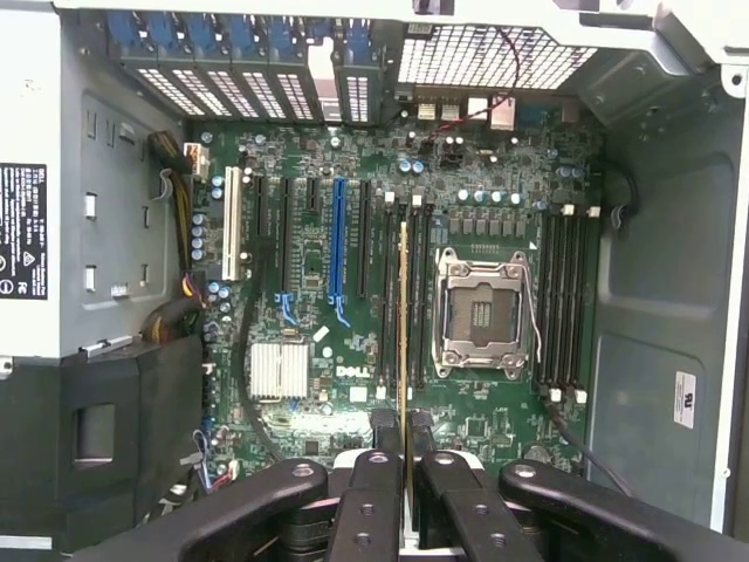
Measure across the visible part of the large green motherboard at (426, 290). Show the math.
Actual size ≈ 30.1 cm
Endpoints: (210, 292), (592, 290)
Apparent size = √((592 − 210)² + (292 − 290)²) = 382 px
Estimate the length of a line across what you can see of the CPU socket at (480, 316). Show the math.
Actual size ≈ 8.3 cm
Endpoints: (479, 368), (482, 262)
Apparent size = √((482 − 479)² + (368 − 262)²) = 106 px
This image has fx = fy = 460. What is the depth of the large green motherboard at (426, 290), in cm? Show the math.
Depth = focal length × actual size ÷ apparent size = 460 × 30.1 ÷ 382 = 36.2 cm
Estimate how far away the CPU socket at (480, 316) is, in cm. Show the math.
Depth = focal length × actual size ÷ apparent size = 460 × 8.3 ÷ 106 = 36.0 cm
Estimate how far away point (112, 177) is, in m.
0.261
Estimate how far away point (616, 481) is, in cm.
32.4
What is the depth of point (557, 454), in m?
0.373
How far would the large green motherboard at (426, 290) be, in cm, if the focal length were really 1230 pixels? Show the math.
Depth = focal length × actual size ÷ apparent size = 1230 × 30.1 ÷ 382 = 96.9 cm
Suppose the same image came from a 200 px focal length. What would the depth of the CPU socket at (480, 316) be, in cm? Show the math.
Depth = focal length × actual size ÷ apparent size = 200 × 8.3 ÷ 106 = 15.7 cm
